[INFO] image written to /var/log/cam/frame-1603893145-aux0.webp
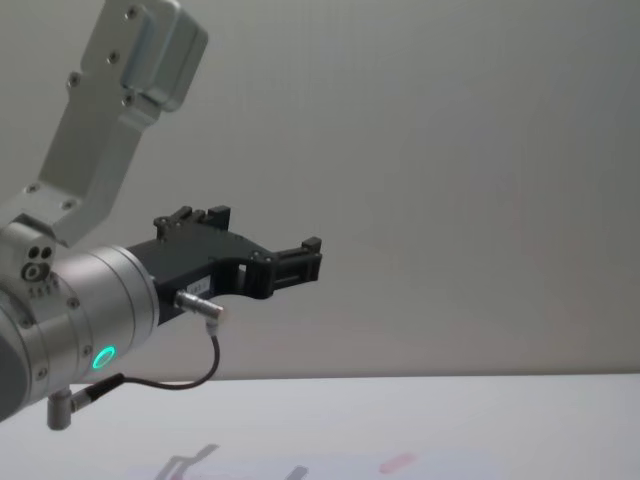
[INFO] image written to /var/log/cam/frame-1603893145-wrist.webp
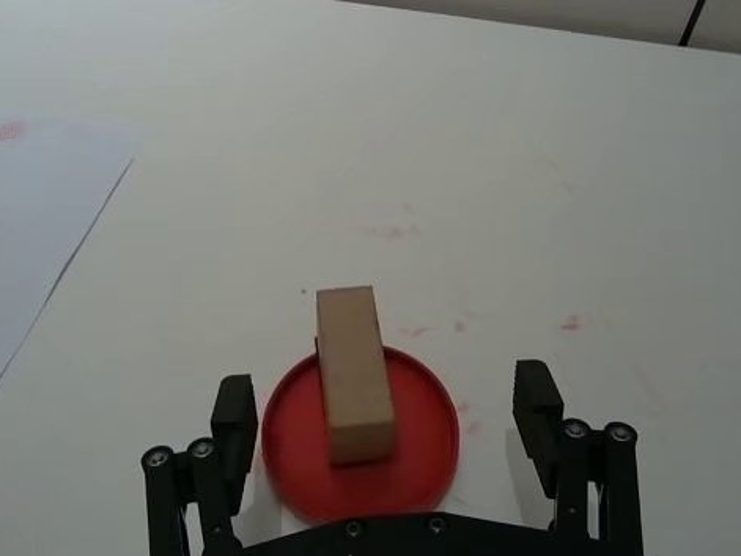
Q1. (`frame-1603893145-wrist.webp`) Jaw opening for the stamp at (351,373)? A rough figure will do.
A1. 2 cm

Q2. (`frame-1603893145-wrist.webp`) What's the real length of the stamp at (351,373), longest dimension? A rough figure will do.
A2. 6 cm

